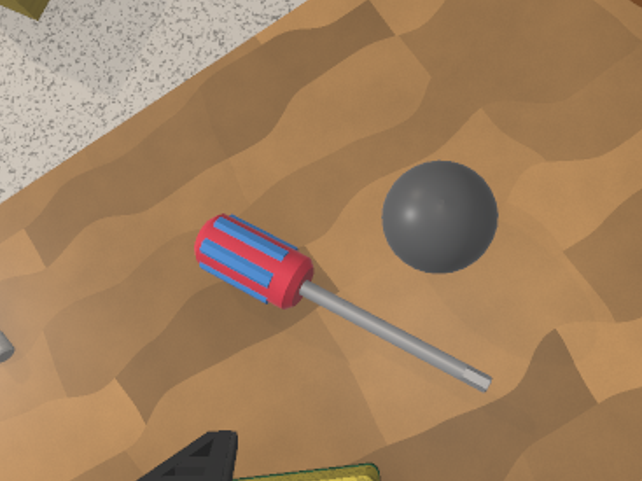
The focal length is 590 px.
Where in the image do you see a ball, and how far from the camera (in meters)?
(439,217), 0.206 meters

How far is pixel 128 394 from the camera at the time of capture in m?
0.252

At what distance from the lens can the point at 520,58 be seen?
258 mm

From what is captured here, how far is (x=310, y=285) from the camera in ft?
0.769

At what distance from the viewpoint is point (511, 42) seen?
260 millimetres

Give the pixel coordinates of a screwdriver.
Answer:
(291, 280)

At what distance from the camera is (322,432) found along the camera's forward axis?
9.32 inches

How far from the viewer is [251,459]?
0.783 ft

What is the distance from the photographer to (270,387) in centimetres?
24.4
